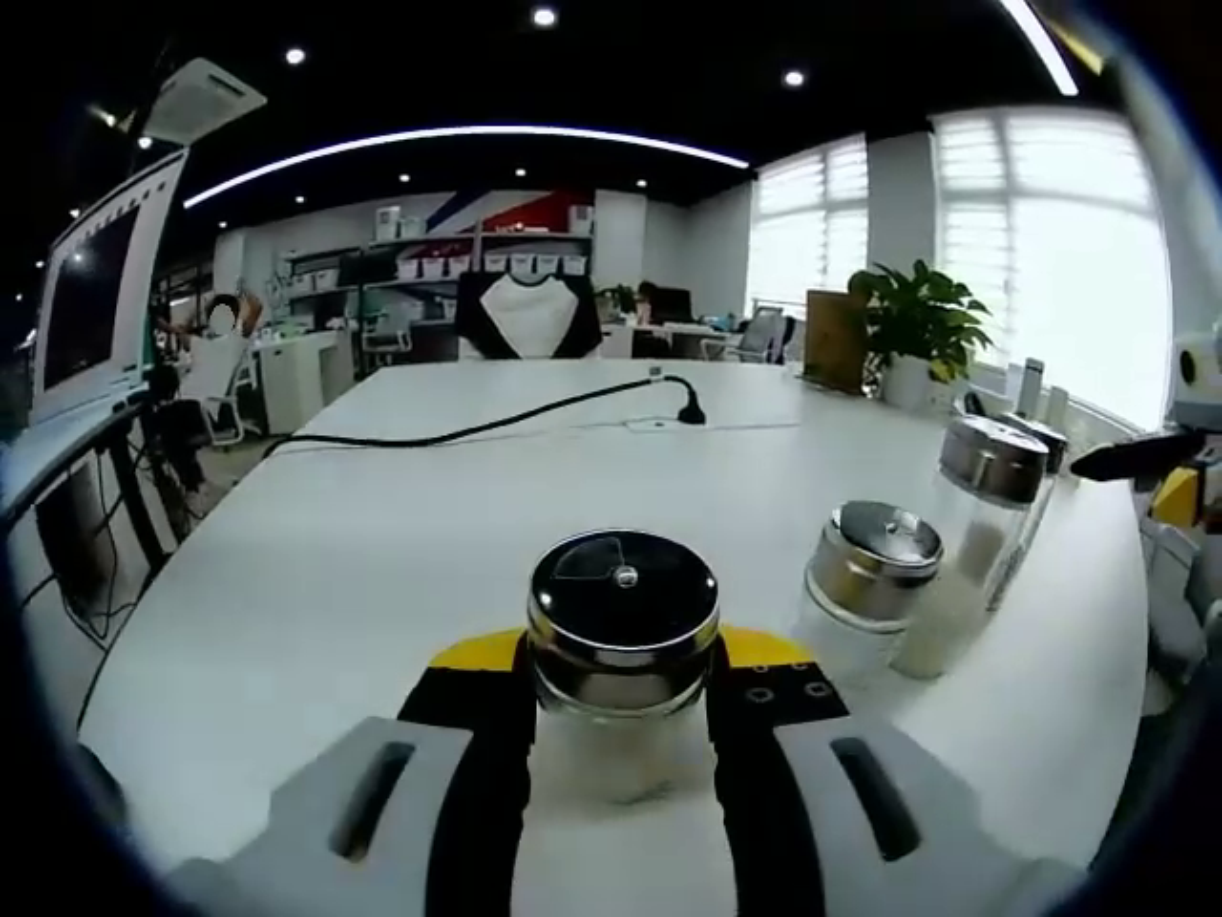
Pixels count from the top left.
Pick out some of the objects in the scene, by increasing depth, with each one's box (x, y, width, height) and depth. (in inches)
green potted plant: [848, 260, 145, 149]; 27.0 in
black and white chair: [454, 273, 147, 86]; 42.9 in
gray office chair: [701, 306, 84, 57]; 103.3 in
computer monitor: [649, 287, 44, 38]; 125.1 in
white storage bin: [290, 273, 25, 23]; 135.3 in
white storage bin: [420, 258, 25, 21]; 162.1 in
white storage bin: [510, 254, 25, 21]; 171.3 in

